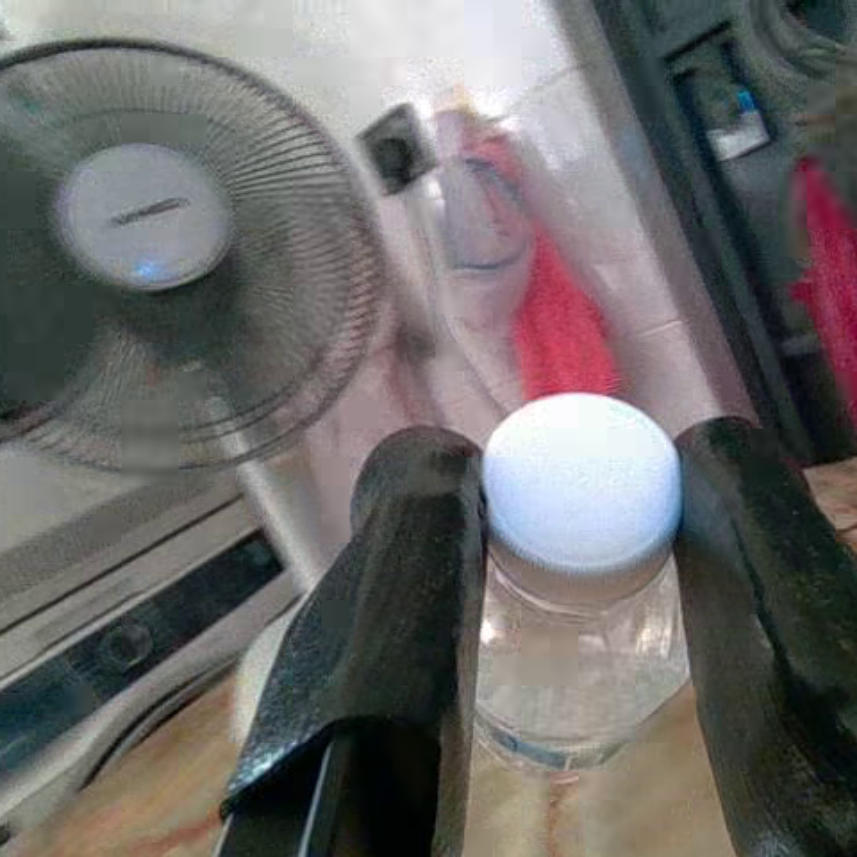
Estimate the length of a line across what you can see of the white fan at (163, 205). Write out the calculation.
Real size ≈ 33.0 cm
Opposite edges: (108, 468), (195, 54)
Size in pixels = √((195 − 108)² + (468 − 54)²) = 423 px
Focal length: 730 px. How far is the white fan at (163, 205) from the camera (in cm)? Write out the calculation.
Depth = focal length × real size ÷ size in pixels = 730 × 33.0 ÷ 423 = 57.0 cm
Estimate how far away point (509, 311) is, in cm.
85.0
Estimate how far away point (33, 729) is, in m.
0.80
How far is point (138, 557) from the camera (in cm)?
95.5
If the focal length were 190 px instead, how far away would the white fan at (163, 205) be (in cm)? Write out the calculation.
Depth = focal length × real size ÷ size in pixels = 190 × 33.0 ÷ 423 = 14.8 cm
